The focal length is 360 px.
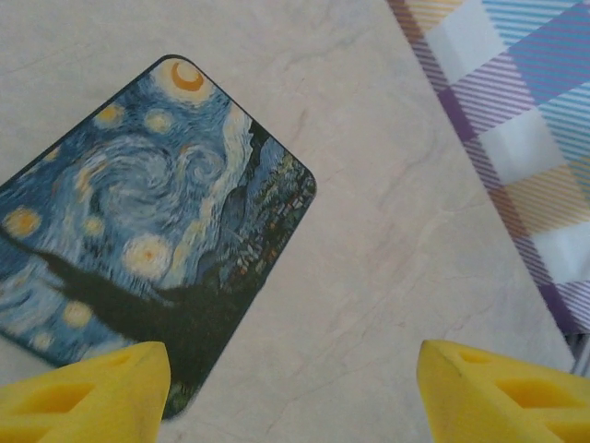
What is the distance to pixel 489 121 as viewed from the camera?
0.54m

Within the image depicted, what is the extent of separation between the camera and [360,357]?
12.76 inches

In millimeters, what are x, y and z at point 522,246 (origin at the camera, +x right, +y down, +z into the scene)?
(373, 39, 576)

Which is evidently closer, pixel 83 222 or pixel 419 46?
pixel 83 222

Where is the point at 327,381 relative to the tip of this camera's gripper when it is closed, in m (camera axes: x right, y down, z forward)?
(0.031, 0.097, 0.208)

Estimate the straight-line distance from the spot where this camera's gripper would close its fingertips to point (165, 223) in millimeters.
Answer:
123

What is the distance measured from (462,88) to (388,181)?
261 millimetres

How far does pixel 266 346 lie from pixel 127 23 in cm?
28.2

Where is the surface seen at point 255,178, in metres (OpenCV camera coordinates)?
(-0.021, -0.028, 0.227)

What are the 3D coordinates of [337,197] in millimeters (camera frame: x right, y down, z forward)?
(48, -25, 359)

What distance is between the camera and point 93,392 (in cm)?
6.6

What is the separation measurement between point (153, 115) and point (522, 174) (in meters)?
0.54

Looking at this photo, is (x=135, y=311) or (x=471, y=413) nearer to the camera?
(x=471, y=413)

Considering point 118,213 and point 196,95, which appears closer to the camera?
point 118,213

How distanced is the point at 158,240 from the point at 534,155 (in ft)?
1.77

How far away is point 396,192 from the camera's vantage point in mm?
406

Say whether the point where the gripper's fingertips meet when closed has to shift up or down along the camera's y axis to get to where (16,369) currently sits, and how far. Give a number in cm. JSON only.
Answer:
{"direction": "down", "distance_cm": 4.8}

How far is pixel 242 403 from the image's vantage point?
261 millimetres

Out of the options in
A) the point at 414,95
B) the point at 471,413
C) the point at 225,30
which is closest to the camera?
the point at 471,413

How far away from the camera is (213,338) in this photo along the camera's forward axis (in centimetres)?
18.9

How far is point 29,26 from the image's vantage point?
252 mm

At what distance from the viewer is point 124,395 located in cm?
7.1

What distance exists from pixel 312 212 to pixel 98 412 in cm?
28.5

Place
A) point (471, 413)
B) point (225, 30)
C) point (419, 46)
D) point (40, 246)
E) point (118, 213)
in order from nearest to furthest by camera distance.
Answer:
point (471, 413) → point (40, 246) → point (118, 213) → point (225, 30) → point (419, 46)

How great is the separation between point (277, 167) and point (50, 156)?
0.13 metres

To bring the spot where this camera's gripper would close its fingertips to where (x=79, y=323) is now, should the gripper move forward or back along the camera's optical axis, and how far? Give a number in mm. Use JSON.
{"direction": "forward", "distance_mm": 67}

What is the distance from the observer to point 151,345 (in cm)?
8.6
